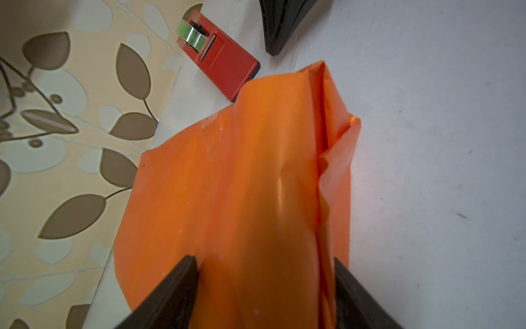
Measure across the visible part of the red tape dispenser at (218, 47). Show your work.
True size ≈ 4.9 cm
Opposite edges: (200, 69), (228, 36)
Size in pixels = √((228 − 200)² + (69 − 36)²) = 43 px
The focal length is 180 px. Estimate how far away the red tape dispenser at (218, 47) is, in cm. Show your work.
Distance from the camera = focal length × true size / size in pixels = 180 × 4.9 / 43 = 20.5 cm
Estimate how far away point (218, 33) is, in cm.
21.2
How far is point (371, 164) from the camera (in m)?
0.129
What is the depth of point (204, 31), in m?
0.252
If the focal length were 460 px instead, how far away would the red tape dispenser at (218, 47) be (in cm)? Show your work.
Distance from the camera = focal length × true size / size in pixels = 460 × 4.9 / 43 = 52.4 cm
